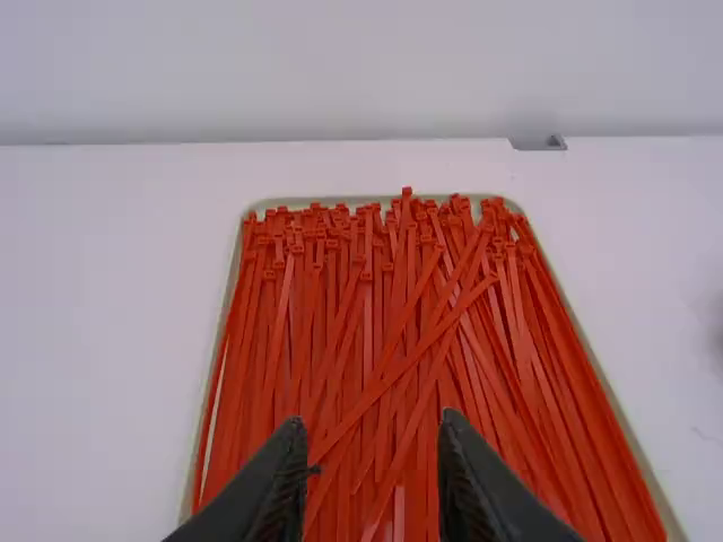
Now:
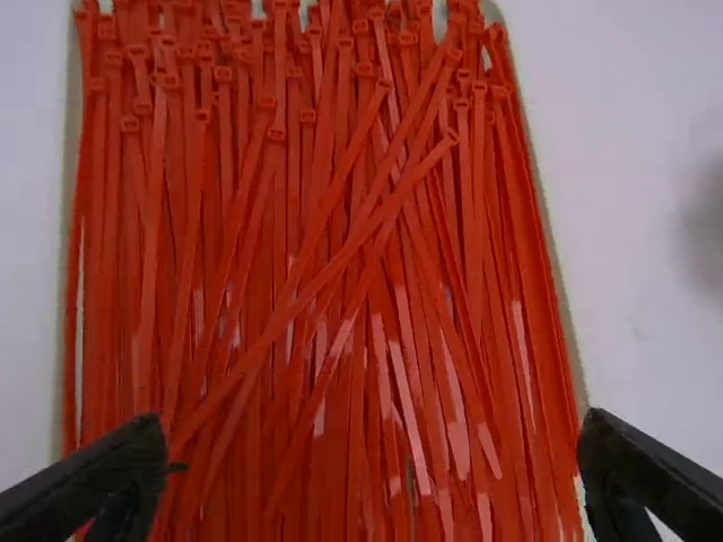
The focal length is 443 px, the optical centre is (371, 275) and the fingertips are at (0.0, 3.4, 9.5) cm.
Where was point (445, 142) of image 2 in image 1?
[489, 279]
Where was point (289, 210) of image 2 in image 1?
[375, 325]
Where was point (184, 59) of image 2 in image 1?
[307, 237]
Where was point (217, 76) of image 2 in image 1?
[328, 244]
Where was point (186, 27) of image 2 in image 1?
[308, 223]
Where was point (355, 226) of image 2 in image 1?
[424, 334]
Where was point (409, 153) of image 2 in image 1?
[462, 287]
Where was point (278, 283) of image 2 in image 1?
[366, 373]
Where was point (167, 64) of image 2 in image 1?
[297, 240]
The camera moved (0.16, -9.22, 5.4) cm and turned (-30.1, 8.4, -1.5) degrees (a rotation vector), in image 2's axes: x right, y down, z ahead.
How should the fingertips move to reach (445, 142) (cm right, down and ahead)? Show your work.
Same point in image 1: (489, 279)
Lens distortion: small
Corrected for the turn = (489, 279) rotated by (30.1, -8.4, 1.5) degrees = (435, 30)
Disparity in y = 30 - 142 = -112 px
Pixels from centre = 30 - 275 = -245 px
Depth = (focal length * move down - pixels from centre * move ahead) / disparity = (443 * (-9.22) - (-245) * 5.4) / (-112) = (-4084.46 - (-1323)) / (-112) = -2761.46 / (-112) = 24.7 cm
Right of the camera = (x - centre x) * depth / focal length = (445 - 371) * 24.7 / 443 = 4.1 cm
Down from the camera = (y - centre y) * depth / focal length = (142 - 275) * 24.7 / 443 = -7.4 cm
From the fingertips = (right, down, depth) - fingertips = (4.1, -7.4, 24.7) - (0.0, 3.4, 9.5) = (4.1, -10.8, 15.2) cm
Between the fingers? no
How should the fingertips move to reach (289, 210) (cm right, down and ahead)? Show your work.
Same point in image 1: (375, 325)
Lens distortion: small
Corrected for the turn = (375, 325) rotated by (30.1, -8.4, 1.5) degrees = (307, 79)
Disparity in y = 79 - 210 = -131 px
Pixels from centre = 79 - 275 = -196 px
Depth = (focal length * move down - pixels from centre * move ahead) / disparity = (443 * (-9.22) - (-196) * 5.4) / (-131) = (-4084.46 - (-1058.4)) / (-131) = -3026.06 / (-131) = 23.1 cm
Right of the camera = (x - centre x) * depth / focal length = (289 - 371) * 23.1 / 443 = -4.3 cm
Down from the camera = (y - centre y) * depth / focal length = (210 - 275) * 23.1 / 443 = -3.4 cm
From the fingertips = (right, down, depth) - fingertips = (-4.3, -3.4, 23.1) - (0.0, 3.4, 9.5) = (-4.3, -6.8, 13.6) cm
Between the fingers? no
